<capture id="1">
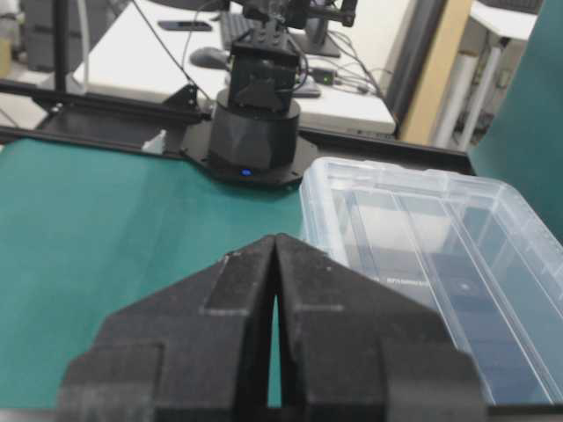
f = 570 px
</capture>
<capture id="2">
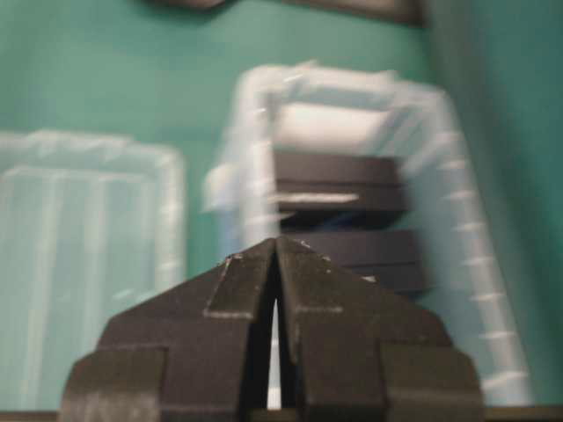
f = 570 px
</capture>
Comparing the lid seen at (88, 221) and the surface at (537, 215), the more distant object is the surface at (537, 215).
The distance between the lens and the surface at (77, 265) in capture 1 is fifty-eight centimetres.
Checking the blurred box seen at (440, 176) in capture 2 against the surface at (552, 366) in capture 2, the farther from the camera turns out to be the surface at (552, 366) in capture 2.
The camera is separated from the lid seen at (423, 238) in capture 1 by fifty-two centimetres.
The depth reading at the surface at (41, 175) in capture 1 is seventy-three centimetres.
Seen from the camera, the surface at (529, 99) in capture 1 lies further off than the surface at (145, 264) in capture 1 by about twelve centimetres.
